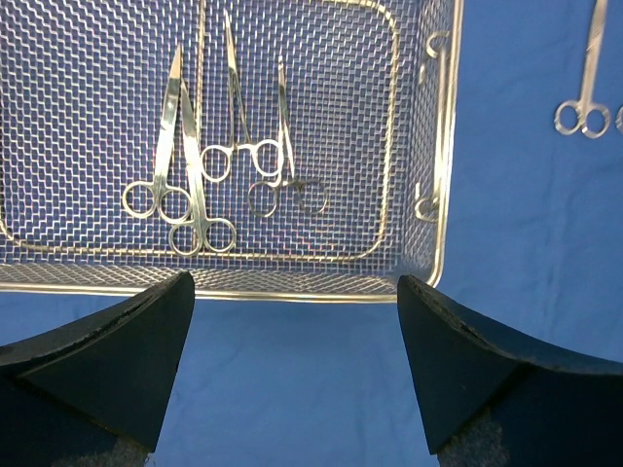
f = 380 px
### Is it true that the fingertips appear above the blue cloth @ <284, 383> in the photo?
yes

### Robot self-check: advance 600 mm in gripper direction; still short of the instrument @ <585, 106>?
no

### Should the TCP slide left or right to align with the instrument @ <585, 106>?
right

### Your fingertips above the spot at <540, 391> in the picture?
yes

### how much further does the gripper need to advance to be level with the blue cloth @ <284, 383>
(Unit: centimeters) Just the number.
3.0

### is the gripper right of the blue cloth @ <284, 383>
yes

